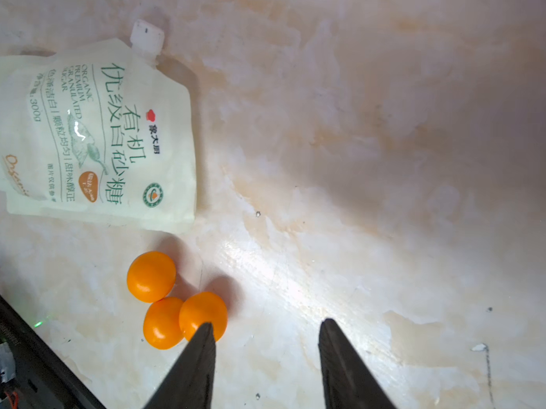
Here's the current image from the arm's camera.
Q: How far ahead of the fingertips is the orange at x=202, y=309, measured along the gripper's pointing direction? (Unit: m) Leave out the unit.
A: 0.060
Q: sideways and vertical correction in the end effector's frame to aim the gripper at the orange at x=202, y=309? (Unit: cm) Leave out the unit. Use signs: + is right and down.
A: [-4.1, 5.9]
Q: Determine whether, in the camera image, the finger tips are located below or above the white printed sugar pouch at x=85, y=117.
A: below
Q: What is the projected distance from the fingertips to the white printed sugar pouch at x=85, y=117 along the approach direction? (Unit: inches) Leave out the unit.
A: 6.1
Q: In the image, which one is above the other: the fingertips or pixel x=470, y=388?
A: the fingertips
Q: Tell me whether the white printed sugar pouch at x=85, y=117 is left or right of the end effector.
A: left
